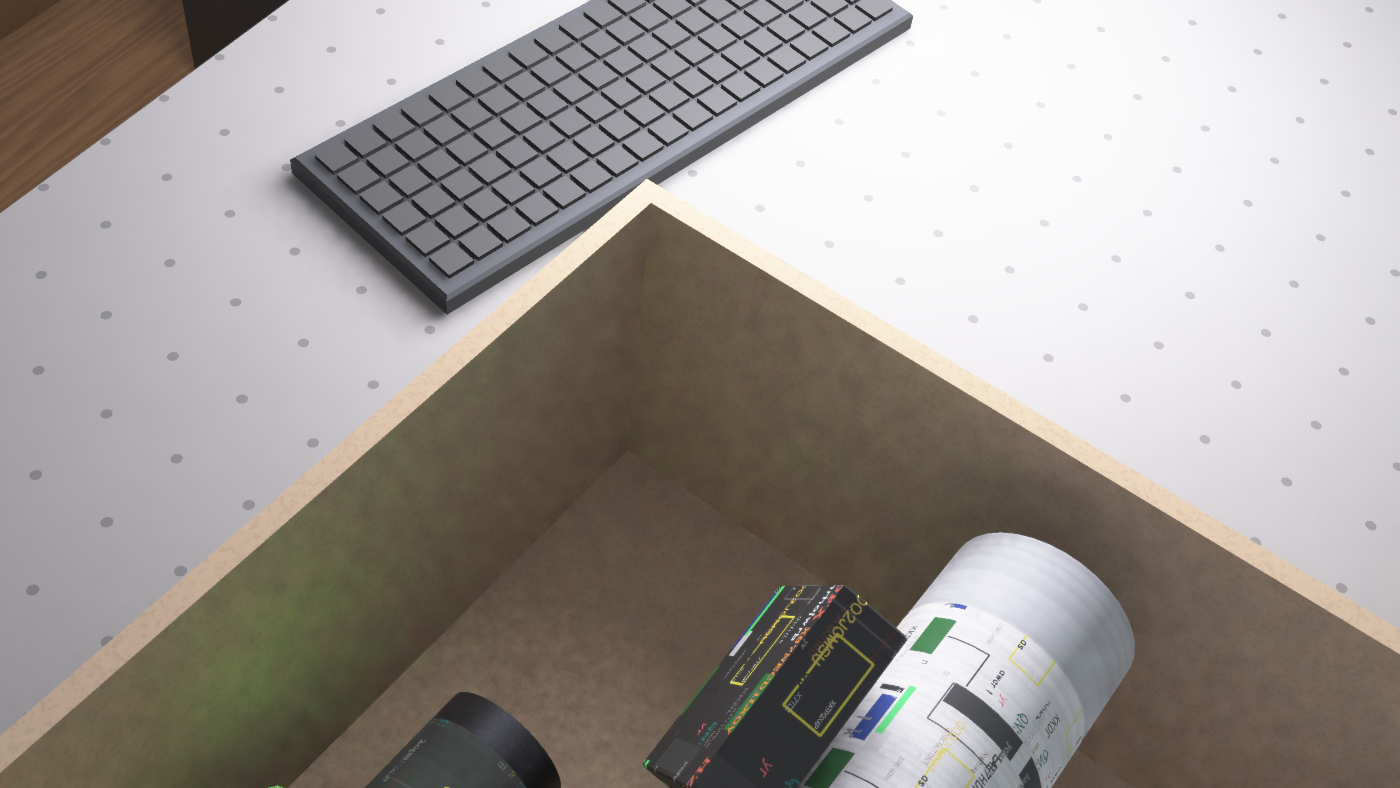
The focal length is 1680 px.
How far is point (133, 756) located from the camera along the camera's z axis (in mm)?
561

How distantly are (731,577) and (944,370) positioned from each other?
179mm

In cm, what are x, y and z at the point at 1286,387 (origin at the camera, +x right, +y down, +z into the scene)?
(30.3, -0.3, 86.8)

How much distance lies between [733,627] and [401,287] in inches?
10.03

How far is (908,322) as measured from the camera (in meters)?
0.872

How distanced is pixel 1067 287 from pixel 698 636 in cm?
30.1

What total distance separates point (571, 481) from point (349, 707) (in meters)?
0.143

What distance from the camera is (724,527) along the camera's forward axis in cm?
77.9

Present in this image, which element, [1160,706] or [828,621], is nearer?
[828,621]

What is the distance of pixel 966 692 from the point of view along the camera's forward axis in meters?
0.560

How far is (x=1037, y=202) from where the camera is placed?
36.88 inches

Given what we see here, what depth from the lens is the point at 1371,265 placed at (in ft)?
3.051

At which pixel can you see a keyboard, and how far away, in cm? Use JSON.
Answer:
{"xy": [574, 126], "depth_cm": 91.6}

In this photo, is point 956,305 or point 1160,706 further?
point 956,305

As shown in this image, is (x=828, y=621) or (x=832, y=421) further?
(x=832, y=421)

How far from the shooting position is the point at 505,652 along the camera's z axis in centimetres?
72.8

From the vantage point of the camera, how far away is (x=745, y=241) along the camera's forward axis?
662mm

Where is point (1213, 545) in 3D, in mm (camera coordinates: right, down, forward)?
(181, 54, 593)
